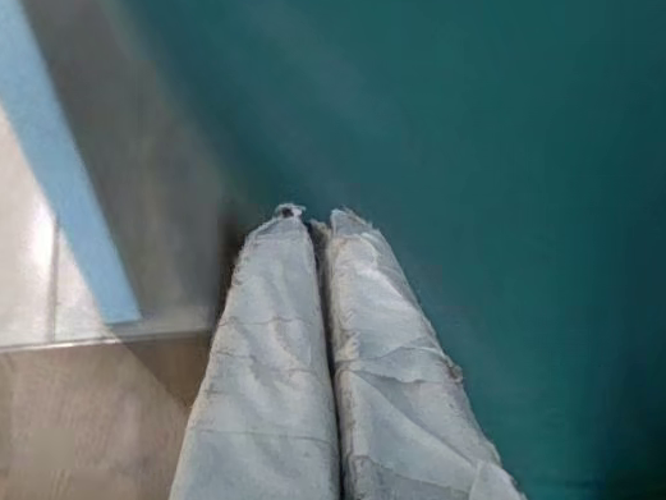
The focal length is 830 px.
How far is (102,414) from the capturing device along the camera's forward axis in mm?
824

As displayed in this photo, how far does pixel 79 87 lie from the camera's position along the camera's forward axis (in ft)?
2.007

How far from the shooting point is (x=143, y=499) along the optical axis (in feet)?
2.576

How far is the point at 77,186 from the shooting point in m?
0.660

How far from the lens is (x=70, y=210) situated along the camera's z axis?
68.4 centimetres

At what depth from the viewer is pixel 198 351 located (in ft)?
2.856

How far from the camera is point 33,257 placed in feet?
2.992
